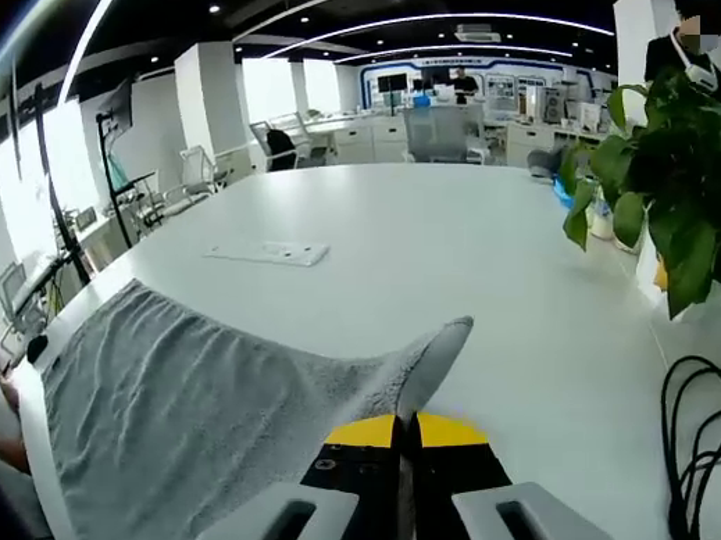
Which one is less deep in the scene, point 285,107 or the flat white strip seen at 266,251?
the flat white strip seen at 266,251
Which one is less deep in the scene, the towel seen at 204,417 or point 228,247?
the towel seen at 204,417
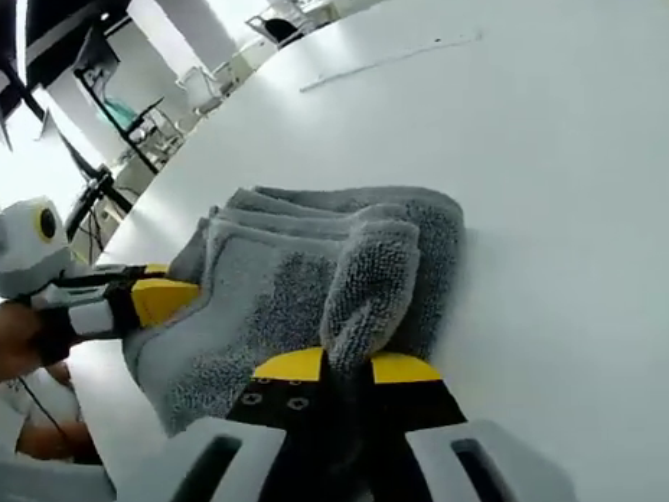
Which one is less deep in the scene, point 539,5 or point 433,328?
point 433,328
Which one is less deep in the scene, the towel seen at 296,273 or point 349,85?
the towel seen at 296,273
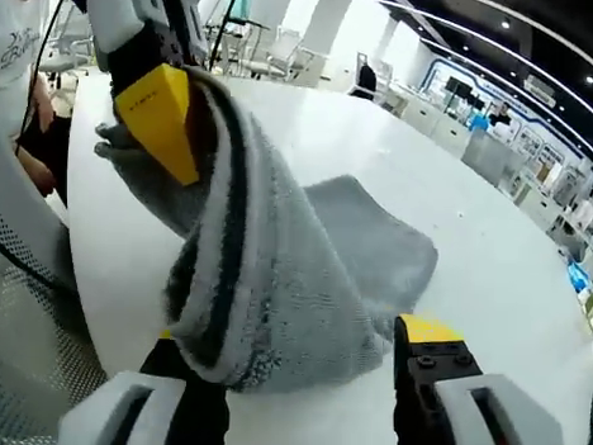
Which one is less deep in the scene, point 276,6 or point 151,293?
point 151,293
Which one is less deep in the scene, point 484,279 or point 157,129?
point 157,129
